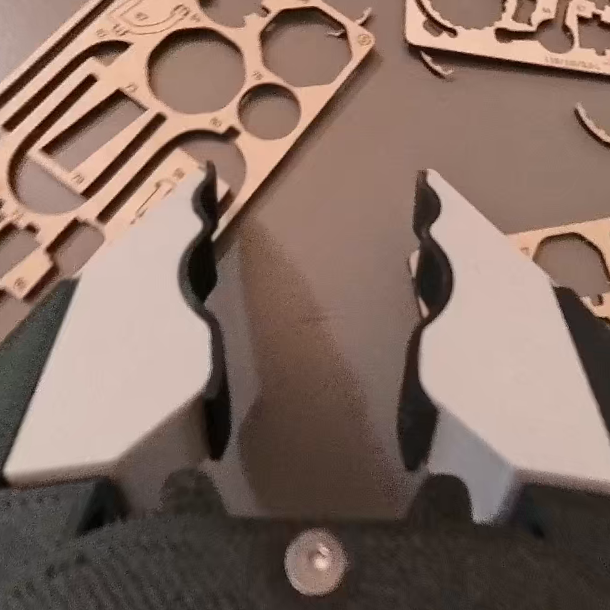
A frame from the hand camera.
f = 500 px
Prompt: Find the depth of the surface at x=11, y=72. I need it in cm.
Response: Approximately 16.4 centimeters

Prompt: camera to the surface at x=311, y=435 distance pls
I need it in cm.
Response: Approximately 16.0 centimeters

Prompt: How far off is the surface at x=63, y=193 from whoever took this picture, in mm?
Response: Approximately 162 millimeters

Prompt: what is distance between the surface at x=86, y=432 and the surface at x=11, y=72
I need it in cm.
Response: Approximately 15.3 centimeters

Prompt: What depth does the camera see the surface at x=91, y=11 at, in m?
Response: Approximately 0.167 meters

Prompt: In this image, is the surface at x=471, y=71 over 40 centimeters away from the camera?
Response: No

